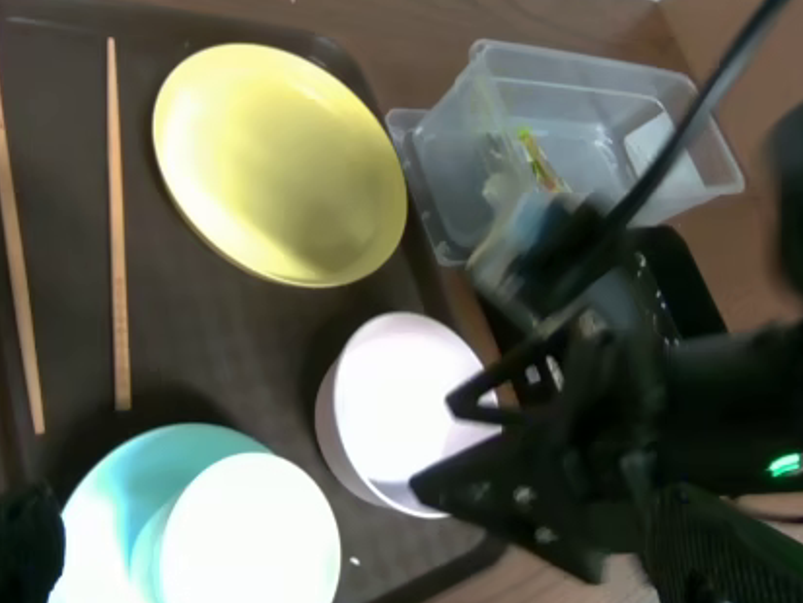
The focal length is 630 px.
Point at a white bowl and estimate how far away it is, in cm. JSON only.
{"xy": [391, 430], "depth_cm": 39.9}
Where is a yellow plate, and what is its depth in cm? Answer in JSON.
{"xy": [275, 148], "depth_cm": 43.8}
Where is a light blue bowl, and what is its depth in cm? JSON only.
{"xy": [102, 602], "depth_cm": 25.2}
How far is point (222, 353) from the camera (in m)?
0.364
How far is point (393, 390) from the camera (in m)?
0.407
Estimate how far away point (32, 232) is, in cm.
33.4
